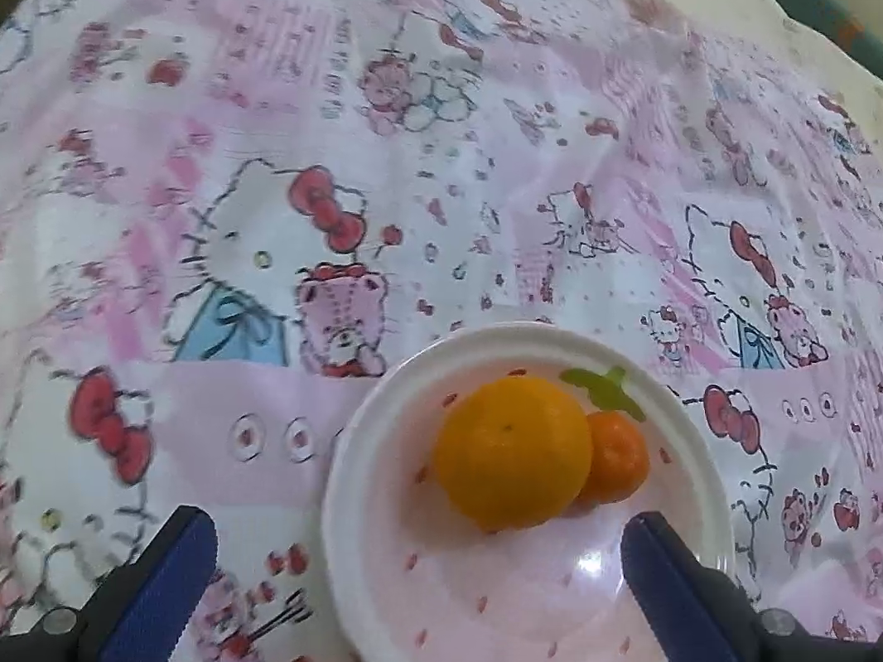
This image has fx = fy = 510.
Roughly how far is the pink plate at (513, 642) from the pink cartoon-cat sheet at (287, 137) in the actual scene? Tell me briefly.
My estimate is 0.299 m.
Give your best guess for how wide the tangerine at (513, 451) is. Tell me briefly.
Somewhere near 0.063 m.
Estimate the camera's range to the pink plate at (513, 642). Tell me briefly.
It's roughly 0.196 m from the lens.
